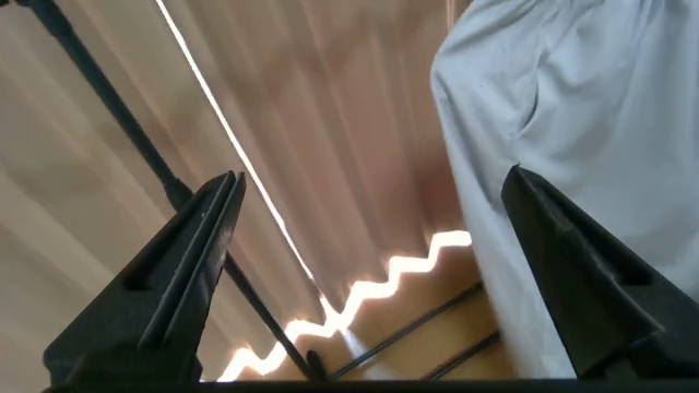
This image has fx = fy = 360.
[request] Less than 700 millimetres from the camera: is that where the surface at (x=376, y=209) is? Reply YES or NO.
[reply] NO
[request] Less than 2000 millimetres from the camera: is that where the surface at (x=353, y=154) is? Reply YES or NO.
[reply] YES
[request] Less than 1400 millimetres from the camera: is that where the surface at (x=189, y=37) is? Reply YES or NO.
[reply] YES
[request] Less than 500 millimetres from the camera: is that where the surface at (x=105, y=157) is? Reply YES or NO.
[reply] NO
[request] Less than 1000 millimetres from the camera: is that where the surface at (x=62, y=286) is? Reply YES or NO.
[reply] YES
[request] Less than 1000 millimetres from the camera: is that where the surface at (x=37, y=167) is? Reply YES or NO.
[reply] YES
